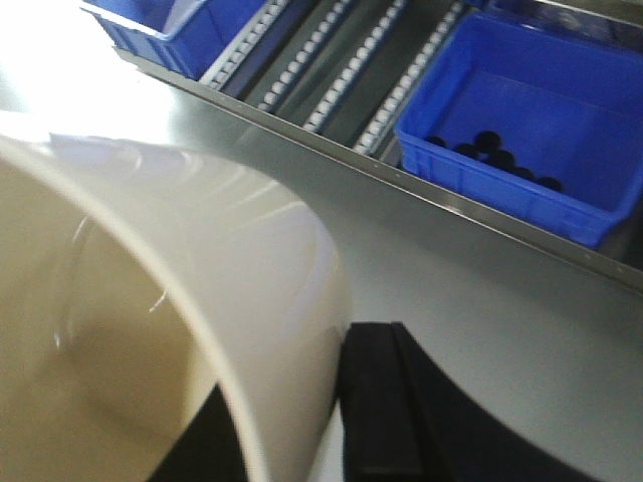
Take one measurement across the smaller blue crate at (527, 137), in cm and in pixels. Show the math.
Actual size ≈ 37.0 cm
Opposite edges: (498, 208), (569, 37)
Size in the image = √((569 − 498)² + (208 − 37)²) = 185 px
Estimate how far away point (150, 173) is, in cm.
9.5
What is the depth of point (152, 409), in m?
0.17
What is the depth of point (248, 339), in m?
0.08
